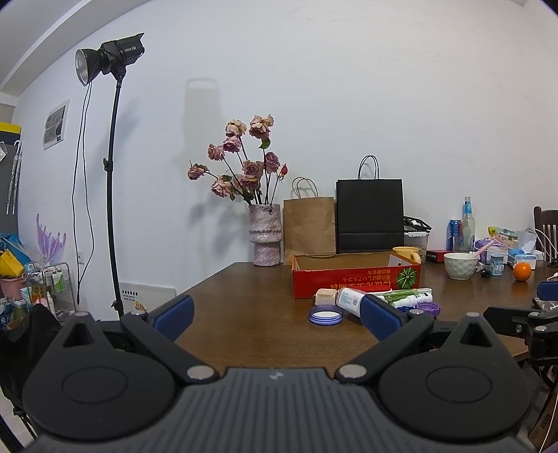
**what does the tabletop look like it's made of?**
it looks like it's made of wood.

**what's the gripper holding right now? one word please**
nothing

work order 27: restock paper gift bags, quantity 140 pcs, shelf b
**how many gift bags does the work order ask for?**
140 pcs

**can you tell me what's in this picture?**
a black gripper reaches over a brown table with a vase of pink flowers, some bags, an open box and various small items, with a lamp on a stand to the left.

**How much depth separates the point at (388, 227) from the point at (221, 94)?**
Roughly 19.1 cm

